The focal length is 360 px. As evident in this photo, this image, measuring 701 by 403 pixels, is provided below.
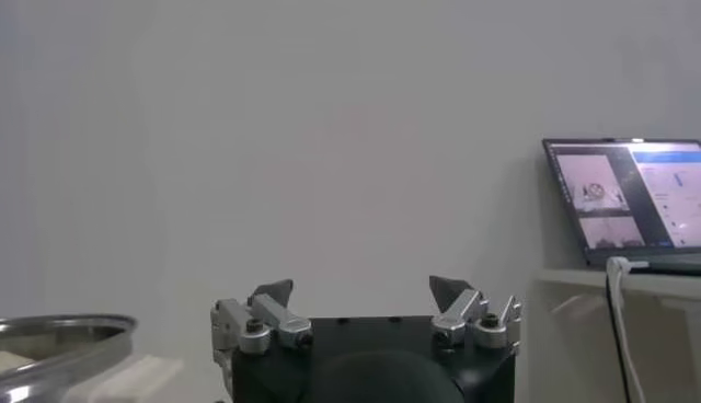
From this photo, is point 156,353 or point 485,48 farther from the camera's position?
point 485,48

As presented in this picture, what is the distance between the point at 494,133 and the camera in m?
0.69

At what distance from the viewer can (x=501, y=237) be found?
0.66 meters

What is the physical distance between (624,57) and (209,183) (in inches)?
34.21

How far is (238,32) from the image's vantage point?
2.090ft

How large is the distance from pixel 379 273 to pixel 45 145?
23.01 inches

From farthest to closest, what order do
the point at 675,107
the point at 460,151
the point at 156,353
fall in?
the point at 675,107 → the point at 460,151 → the point at 156,353

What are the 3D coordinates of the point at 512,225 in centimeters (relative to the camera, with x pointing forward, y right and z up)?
(67.0, 29.7, -3.2)

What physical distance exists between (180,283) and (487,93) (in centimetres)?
64.7

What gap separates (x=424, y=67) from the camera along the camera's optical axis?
67.7 cm

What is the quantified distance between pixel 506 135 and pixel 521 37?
0.21 metres

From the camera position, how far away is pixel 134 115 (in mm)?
597

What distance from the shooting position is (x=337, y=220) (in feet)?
2.04

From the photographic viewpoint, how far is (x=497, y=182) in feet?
2.21

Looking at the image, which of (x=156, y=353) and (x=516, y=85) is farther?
(x=516, y=85)

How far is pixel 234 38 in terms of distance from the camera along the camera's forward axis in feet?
2.08

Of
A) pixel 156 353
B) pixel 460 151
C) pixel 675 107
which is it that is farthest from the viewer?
pixel 675 107

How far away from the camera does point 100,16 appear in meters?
0.62

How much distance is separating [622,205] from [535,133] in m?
0.20

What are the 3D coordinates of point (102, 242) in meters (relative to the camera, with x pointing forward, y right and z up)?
(0.571, -0.400, -0.055)

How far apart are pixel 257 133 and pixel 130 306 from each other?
1.130ft

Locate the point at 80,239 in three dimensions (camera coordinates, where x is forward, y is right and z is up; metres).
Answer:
(0.567, -0.433, -0.050)
